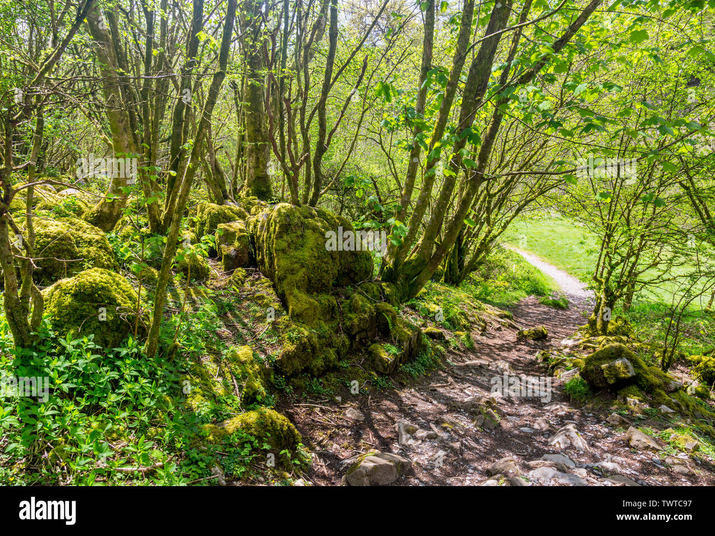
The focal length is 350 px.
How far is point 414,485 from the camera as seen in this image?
126 inches

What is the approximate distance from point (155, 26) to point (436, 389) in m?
9.69

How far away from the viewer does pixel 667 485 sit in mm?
3420

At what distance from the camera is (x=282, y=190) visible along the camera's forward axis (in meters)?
9.57

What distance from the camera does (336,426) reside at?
3940 mm

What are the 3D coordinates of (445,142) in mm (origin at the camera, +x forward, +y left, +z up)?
(3726, -922, 1320)

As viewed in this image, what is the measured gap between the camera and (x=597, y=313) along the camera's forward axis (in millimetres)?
8204

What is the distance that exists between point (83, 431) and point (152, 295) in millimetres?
2046

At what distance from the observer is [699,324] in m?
6.70

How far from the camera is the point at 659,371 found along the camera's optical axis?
5574 mm

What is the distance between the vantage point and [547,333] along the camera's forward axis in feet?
28.4

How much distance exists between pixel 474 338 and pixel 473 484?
4.55 m

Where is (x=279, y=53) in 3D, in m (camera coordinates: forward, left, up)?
(7.30, 1.61, 4.42)

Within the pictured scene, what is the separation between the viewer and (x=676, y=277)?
6.01 m

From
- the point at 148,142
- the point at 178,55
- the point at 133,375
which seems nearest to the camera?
the point at 133,375

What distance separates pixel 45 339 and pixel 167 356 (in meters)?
0.92

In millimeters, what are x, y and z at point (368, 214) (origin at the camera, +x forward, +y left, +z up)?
(5396, -169, 815)

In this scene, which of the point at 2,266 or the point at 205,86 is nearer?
the point at 2,266

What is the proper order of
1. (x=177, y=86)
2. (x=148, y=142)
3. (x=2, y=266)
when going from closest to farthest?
(x=2, y=266) < (x=177, y=86) < (x=148, y=142)

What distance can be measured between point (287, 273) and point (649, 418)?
16.8ft

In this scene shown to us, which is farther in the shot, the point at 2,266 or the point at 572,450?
the point at 572,450

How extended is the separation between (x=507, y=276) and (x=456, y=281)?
4.29 m
